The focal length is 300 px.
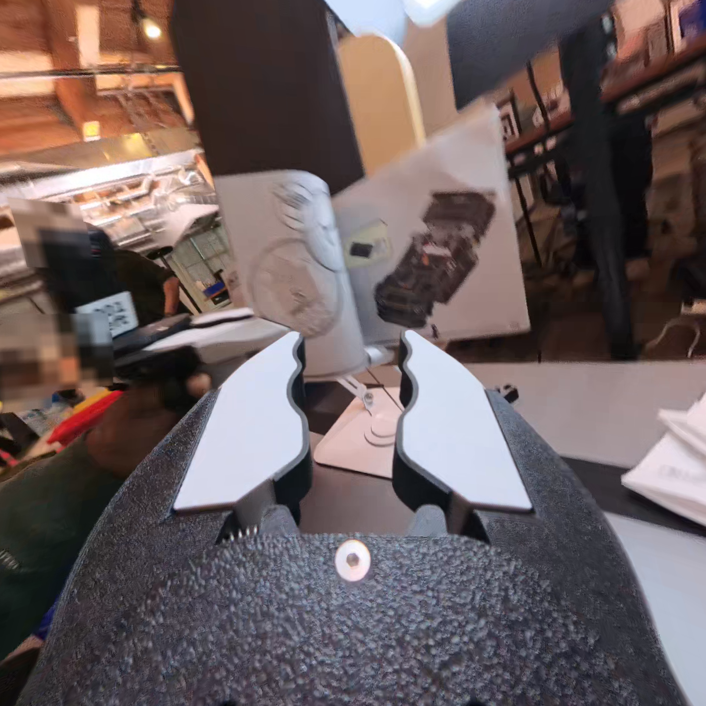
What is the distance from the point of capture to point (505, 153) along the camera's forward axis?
1193 millimetres

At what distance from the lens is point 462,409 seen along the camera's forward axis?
85 millimetres

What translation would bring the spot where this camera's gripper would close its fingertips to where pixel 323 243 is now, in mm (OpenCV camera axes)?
(-17, -57, 33)

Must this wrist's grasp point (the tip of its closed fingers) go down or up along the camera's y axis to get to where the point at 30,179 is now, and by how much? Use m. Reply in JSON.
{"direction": "up", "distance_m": 1.578}

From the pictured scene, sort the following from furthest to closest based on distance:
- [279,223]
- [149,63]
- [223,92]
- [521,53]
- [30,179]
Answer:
1. [149,63]
2. [30,179]
3. [223,92]
4. [521,53]
5. [279,223]

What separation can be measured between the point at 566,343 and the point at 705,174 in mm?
759

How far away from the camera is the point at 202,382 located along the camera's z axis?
20.1cm

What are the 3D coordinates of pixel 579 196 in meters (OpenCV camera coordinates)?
(1.252, -0.868, 1.639)

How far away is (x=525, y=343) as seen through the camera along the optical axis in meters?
1.667

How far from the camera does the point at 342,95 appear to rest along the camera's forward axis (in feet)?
0.714

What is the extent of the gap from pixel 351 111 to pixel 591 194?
248mm

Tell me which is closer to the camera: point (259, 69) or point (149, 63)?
point (259, 69)

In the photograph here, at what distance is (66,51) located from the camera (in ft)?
7.873

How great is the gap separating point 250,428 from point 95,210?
5745 millimetres

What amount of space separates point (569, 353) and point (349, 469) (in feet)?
4.916

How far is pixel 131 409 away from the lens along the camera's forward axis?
0.739 feet

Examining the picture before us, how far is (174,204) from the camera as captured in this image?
15.473 feet

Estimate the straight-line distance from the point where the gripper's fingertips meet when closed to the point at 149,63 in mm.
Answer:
4536

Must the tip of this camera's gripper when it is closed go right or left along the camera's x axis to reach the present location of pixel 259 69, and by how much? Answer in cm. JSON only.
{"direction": "left", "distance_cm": 8.6}

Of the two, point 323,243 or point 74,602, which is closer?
point 74,602

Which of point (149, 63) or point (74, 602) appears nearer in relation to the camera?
point (74, 602)

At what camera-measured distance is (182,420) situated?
8.2cm

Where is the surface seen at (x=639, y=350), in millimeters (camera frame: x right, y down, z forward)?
(1232, -10, 1273)

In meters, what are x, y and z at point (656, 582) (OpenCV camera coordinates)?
(0.185, 0.140, 0.180)

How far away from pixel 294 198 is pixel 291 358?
0.108m

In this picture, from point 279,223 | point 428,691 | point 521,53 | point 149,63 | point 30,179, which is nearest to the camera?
point 428,691

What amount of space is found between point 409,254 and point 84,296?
227 millimetres
